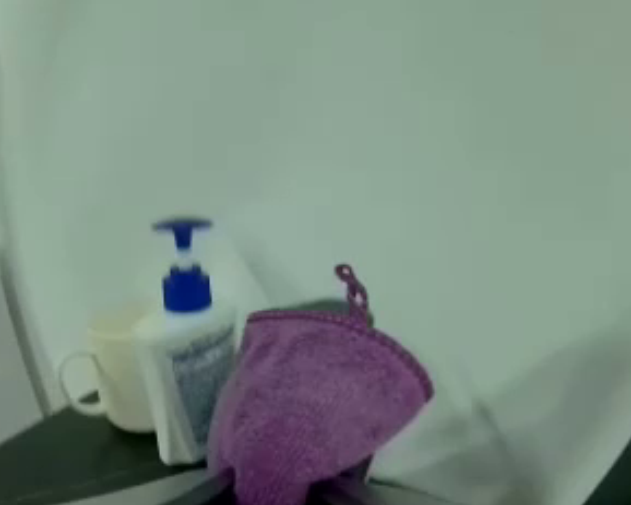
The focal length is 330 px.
[request] For the log: distance between the purple cloth seen at 302,420 and the point at 343,401?
[reply] 1.4 centimetres
[request] For the log: distance between the point at 481,123 and the point at 457,130?
[reply] 1.3 centimetres
[request] For the log: distance between the point at 533,296 and the point at 64,232?
[reply] 49.5 centimetres
[request] For the log: distance between the point at 247,57 and the point at 487,248?
[reply] 20.0 centimetres
